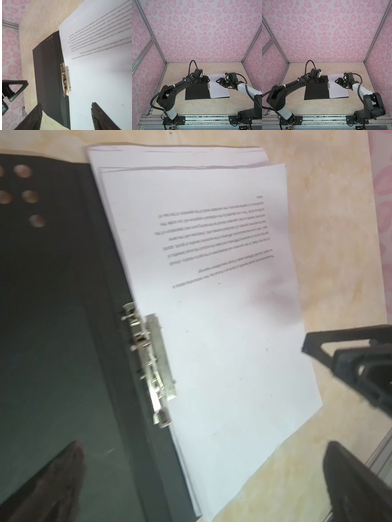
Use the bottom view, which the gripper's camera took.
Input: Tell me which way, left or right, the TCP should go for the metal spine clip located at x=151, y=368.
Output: left
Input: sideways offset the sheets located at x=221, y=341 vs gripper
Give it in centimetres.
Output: right: 2.2 centimetres
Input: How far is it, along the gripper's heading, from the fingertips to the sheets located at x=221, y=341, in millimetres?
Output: 153 millimetres
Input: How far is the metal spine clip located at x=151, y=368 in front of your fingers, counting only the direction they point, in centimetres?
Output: 10.7 centimetres
